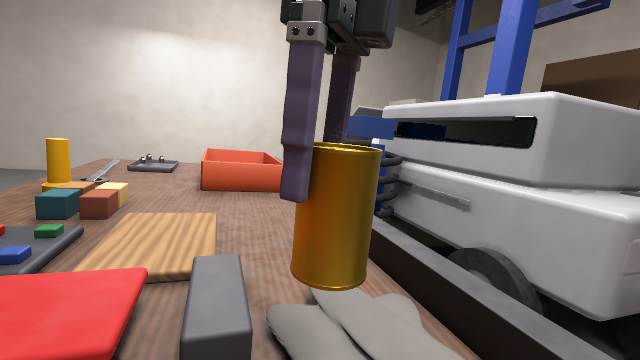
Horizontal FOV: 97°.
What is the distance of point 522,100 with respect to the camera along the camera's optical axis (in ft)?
5.26

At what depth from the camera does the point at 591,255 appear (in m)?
1.23

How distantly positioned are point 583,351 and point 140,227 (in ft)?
2.10

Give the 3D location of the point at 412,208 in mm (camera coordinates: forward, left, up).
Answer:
(2350, -759, -234)

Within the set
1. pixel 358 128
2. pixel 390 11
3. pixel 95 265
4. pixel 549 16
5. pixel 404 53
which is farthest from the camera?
pixel 404 53

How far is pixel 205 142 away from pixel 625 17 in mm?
6736

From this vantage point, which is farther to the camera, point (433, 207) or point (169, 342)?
point (433, 207)

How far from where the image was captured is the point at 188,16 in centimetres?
514.9

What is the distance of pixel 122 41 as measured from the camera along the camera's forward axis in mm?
4900

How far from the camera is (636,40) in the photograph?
3.71 metres

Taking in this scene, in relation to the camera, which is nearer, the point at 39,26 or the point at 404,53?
the point at 39,26

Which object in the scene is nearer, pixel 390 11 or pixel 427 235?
pixel 390 11

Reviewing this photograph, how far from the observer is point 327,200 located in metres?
0.19

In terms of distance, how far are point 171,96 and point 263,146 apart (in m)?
1.91

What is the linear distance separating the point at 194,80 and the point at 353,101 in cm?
331.8

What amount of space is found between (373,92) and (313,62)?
6.87 m

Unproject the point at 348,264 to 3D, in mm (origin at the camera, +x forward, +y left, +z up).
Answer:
(201, -20, -59)

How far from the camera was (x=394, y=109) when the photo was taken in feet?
9.04

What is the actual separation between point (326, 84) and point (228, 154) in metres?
5.25

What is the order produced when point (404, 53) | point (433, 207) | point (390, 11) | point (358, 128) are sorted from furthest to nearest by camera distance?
point (404, 53) > point (358, 128) > point (433, 207) > point (390, 11)

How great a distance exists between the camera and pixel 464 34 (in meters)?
4.35

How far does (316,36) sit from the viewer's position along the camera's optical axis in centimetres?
16.2

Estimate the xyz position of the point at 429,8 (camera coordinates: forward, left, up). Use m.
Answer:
(5.949, -2.274, 3.561)
